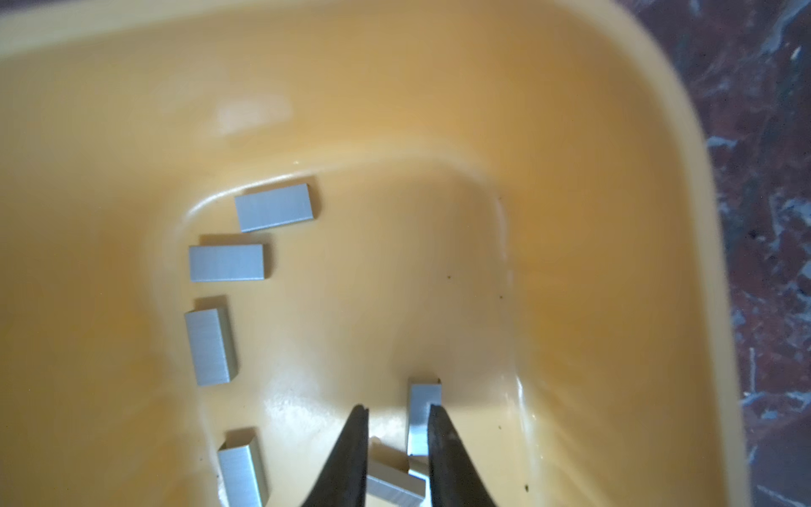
How long do you think the staples @ (210, 347) is in cm?
2.7cm.

I want to know how far the yellow tray @ (658, 228) is from the staples @ (210, 347). Give it in cm.
13.9cm.

which one is more distant the staples @ (210, 347) or the yellow tray @ (658, 228)
The staples.

